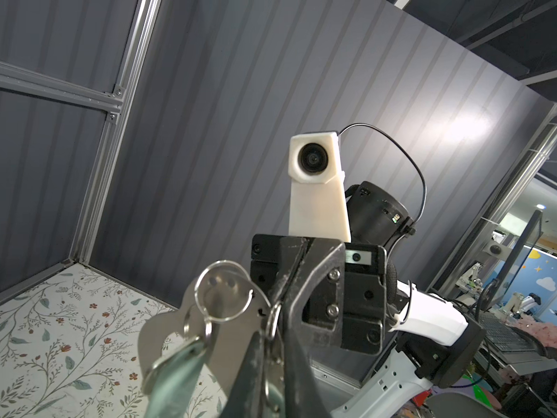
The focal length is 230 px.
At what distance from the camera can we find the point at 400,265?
27.72 inches

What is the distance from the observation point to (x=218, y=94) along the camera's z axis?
2.004 ft

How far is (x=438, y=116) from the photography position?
0.606 m

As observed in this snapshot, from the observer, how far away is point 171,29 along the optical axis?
581 millimetres

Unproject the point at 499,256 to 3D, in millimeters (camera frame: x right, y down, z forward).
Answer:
(587, 118, 634)

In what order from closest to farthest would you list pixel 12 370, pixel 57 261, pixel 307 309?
pixel 307 309 < pixel 12 370 < pixel 57 261

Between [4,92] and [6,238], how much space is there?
11.68 inches

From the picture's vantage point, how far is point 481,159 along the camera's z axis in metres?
0.627

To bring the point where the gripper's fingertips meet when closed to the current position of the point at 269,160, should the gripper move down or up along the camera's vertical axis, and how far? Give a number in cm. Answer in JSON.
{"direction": "up", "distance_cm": 17.5}

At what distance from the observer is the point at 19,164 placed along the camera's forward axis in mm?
453

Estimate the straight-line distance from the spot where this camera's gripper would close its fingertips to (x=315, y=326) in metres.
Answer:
0.060

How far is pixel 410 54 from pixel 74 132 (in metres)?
0.819

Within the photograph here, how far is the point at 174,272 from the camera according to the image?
73.7cm

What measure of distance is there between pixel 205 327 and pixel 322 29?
664mm

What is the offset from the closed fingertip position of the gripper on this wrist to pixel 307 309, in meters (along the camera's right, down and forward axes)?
(0.022, 0.011, 0.060)

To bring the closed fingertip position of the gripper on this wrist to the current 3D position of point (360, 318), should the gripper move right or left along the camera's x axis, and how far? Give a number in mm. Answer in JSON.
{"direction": "right", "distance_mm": 61}

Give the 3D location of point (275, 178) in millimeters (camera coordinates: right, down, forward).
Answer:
(-9, -79, 656)

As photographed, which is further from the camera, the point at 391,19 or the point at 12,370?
the point at 391,19

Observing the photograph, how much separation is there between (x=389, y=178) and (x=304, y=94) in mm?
309

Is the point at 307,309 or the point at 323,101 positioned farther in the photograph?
the point at 323,101

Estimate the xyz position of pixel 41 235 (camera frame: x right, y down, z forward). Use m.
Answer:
(-0.595, 0.062, 0.575)

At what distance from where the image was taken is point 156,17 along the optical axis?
1.890 feet

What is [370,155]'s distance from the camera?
63.3cm

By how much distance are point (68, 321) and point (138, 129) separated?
1.553ft

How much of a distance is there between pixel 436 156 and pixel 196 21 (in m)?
0.691

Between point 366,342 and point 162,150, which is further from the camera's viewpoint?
point 162,150

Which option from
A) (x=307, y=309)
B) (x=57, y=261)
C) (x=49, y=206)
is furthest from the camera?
(x=57, y=261)
